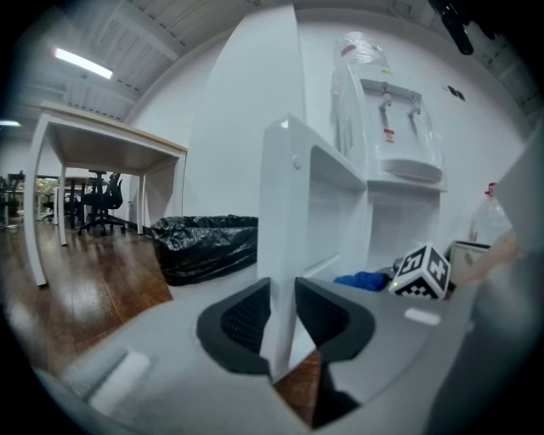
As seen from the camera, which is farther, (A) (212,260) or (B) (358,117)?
(B) (358,117)

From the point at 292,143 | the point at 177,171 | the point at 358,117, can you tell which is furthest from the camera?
the point at 177,171

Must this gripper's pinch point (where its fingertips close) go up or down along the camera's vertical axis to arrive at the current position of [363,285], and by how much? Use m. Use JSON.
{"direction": "down", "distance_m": 0.082}

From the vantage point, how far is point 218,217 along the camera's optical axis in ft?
1.179

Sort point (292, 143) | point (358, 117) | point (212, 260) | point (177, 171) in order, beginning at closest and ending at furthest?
1. point (292, 143)
2. point (212, 260)
3. point (358, 117)
4. point (177, 171)

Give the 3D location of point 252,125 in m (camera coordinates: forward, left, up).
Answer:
(0.398, 0.085, 0.327)

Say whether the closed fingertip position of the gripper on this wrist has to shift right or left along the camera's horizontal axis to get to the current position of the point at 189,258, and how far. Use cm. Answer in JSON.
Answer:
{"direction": "left", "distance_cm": 13.2}

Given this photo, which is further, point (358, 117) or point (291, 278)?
point (358, 117)

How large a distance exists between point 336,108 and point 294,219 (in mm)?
749

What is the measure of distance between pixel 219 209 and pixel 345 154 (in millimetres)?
528

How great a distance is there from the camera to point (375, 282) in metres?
0.198

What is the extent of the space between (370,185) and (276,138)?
0.294 meters

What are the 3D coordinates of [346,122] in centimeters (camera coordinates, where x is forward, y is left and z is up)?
(39.6, -27.0, 36.5)

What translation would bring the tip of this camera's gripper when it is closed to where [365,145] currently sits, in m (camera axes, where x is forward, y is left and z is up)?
(0.150, -0.215, 0.231)

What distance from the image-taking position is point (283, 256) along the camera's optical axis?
3.92 inches

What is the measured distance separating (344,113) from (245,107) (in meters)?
0.394

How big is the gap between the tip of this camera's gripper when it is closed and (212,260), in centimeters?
11.8

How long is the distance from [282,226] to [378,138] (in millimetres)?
400

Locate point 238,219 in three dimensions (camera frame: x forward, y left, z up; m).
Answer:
(0.374, 0.115, -0.009)

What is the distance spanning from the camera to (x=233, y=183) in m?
0.426

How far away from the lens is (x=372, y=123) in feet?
0.874

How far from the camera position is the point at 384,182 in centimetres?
25.7

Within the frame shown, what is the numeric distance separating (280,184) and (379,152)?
359mm

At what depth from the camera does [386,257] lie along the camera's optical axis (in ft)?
1.442

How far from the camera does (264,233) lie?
107 millimetres

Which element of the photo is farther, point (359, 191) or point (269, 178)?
point (359, 191)

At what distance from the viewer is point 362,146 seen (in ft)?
0.900
